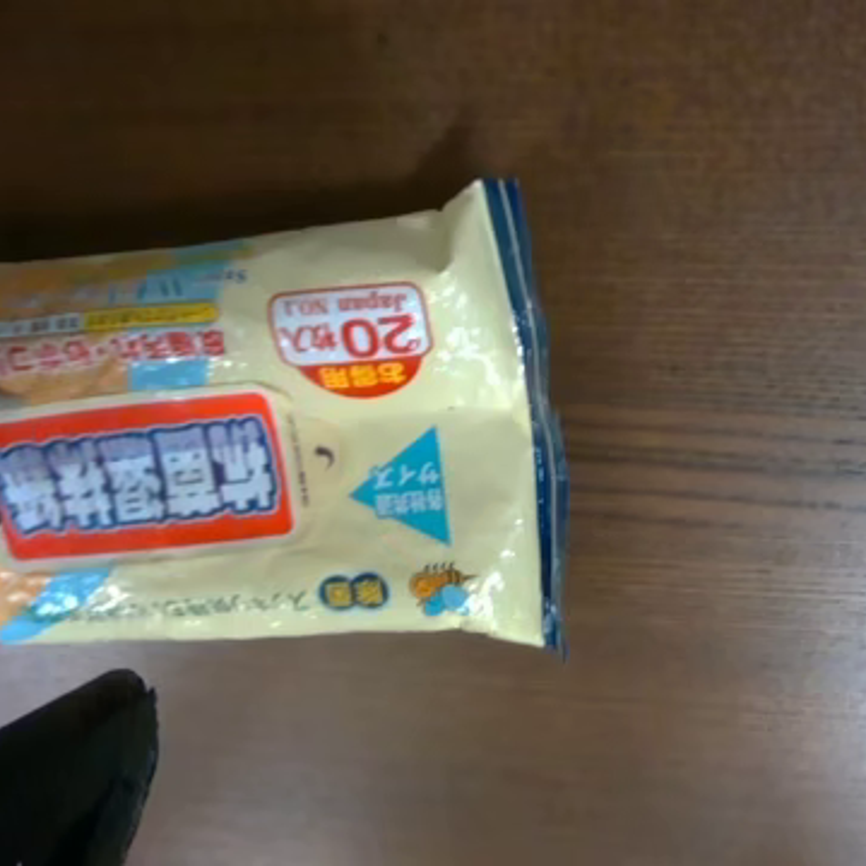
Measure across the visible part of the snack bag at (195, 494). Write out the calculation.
Physical span ≈ 11.4 cm
Endpoints: (171, 251), (210, 638)
Span in pixels = √((210 − 171)² + (638 − 251)²) = 389 px
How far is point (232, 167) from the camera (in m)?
0.21
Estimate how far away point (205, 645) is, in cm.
27.8
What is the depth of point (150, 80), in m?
0.21
